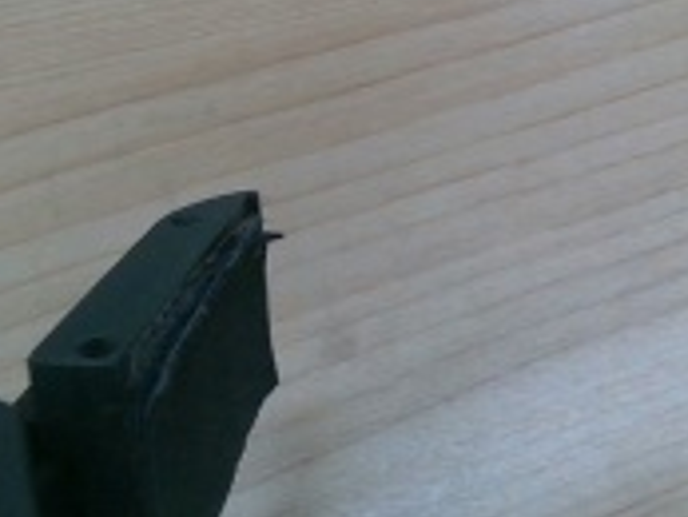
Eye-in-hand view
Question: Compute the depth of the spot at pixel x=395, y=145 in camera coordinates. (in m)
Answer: Its depth is about 0.163 m.

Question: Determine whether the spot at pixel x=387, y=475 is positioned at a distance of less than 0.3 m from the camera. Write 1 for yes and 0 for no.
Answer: 1

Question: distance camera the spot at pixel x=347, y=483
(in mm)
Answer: 135 mm, roughly.

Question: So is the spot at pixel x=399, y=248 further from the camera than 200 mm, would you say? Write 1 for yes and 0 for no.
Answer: 0

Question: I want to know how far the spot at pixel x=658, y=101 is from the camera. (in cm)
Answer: Close to 16.5 cm.

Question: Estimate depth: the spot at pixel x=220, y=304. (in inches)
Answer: 3.5 in or so.

